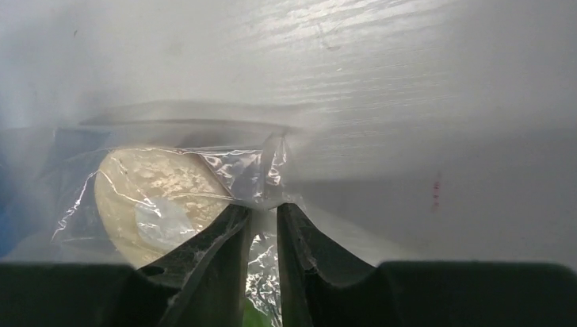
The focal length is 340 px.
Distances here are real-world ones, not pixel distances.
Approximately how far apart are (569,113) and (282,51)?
9.9 cm

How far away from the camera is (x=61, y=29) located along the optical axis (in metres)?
0.195

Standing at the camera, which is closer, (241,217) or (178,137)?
(241,217)

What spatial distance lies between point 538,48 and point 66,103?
24.7 cm

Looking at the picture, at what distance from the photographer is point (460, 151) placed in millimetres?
126

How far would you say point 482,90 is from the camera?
0.117 meters

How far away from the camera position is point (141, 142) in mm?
194

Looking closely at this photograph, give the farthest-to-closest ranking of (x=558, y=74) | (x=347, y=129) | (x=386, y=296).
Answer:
(x=347, y=129)
(x=558, y=74)
(x=386, y=296)

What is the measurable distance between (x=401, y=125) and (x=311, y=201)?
5.3 cm

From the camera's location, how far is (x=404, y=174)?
0.137m

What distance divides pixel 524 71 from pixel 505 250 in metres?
0.065

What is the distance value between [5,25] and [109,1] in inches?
4.23

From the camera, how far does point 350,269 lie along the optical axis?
76mm

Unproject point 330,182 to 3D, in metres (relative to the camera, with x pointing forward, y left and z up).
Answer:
(0.151, -0.018, -0.008)

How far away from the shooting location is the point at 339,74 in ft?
0.441

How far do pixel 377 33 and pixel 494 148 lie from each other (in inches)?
2.24

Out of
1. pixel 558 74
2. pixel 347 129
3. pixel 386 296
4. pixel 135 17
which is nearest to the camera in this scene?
pixel 386 296

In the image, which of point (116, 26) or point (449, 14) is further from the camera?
point (116, 26)

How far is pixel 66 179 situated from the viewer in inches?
9.67

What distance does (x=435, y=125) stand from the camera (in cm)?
12.6

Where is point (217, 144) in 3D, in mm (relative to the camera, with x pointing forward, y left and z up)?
(168, 35, 9)

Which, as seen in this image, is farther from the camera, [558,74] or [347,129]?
[347,129]

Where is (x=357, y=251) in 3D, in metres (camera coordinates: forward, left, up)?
(0.157, -0.031, -0.040)
